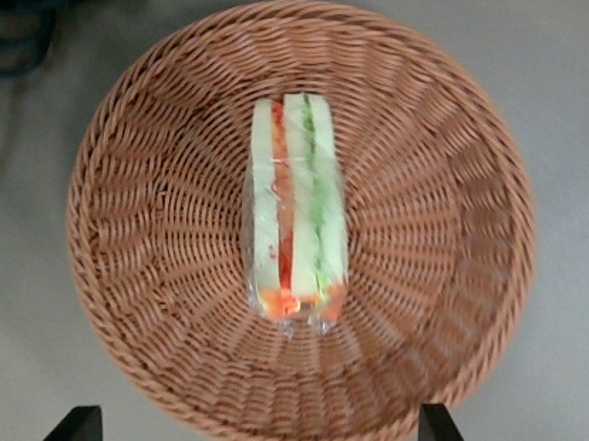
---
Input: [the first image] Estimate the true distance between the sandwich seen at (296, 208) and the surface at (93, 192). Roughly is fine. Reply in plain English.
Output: roughly 0.14 m
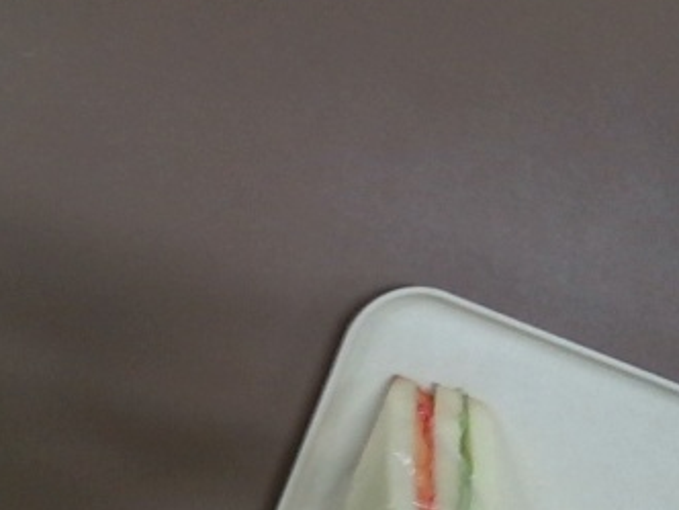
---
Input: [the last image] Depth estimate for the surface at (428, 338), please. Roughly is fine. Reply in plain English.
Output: 0.36 m.
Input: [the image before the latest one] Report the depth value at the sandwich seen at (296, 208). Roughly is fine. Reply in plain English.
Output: 0.30 m from the camera.
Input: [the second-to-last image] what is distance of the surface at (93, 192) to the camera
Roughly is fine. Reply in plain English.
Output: Estimated at 0.36 m.
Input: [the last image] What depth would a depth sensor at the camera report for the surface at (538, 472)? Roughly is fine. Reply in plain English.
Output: I'd estimate 0.36 m.
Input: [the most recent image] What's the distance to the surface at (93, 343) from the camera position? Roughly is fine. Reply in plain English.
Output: Roughly 0.36 m from the viewpoint.
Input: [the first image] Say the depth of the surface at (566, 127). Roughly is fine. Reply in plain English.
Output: Somewhere near 0.36 m.
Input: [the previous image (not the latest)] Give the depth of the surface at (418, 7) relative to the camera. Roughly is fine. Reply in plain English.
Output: 0.35 m.
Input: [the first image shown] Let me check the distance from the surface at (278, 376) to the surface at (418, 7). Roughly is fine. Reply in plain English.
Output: 0.28 m
